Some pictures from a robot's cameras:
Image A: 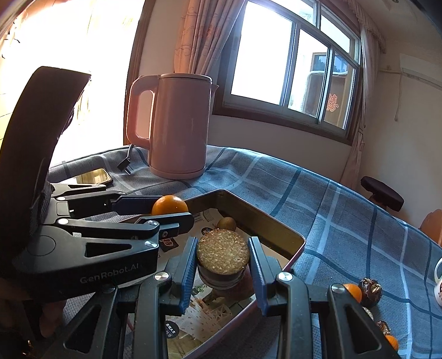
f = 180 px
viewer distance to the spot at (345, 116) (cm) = 173.9
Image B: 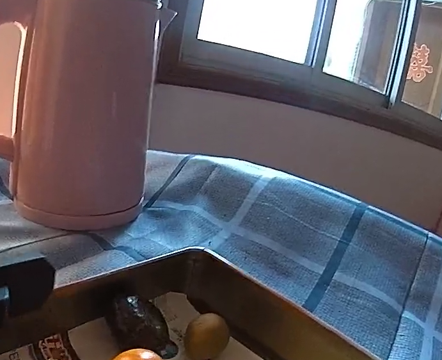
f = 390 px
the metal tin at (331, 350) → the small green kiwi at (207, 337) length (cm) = 7.1
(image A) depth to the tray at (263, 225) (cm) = 23.6
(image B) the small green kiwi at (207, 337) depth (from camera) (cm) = 20.7
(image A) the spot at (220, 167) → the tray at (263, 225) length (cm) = 24.2
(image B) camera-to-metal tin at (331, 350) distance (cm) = 19.4
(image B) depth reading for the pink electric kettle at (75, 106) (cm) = 33.1
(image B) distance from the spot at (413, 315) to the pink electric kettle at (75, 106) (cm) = 34.4
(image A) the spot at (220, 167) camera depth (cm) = 45.1
